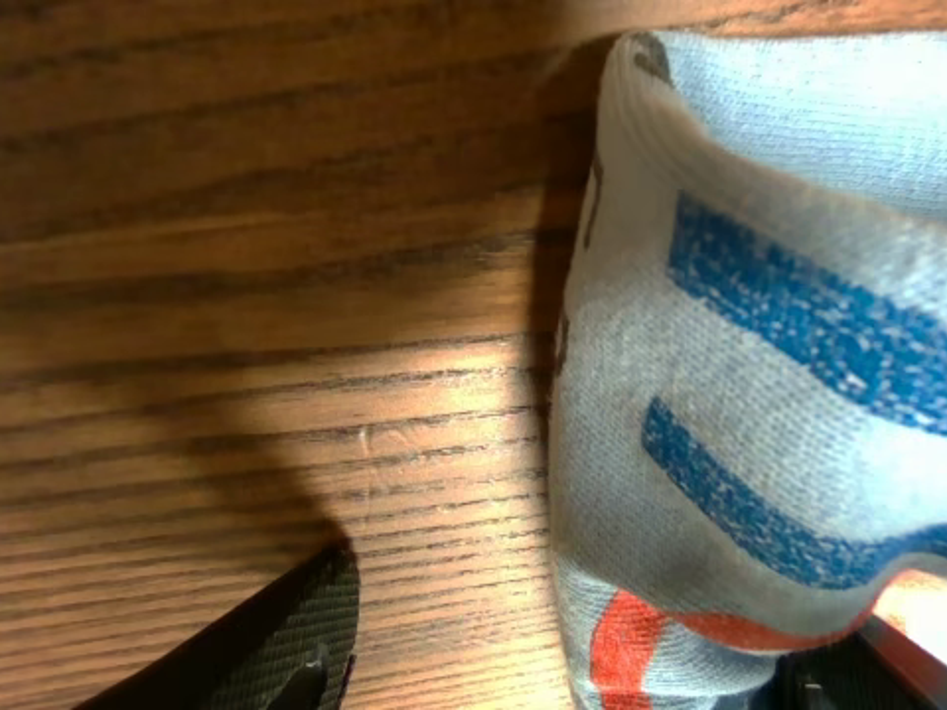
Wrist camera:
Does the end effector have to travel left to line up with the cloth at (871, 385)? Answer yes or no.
no

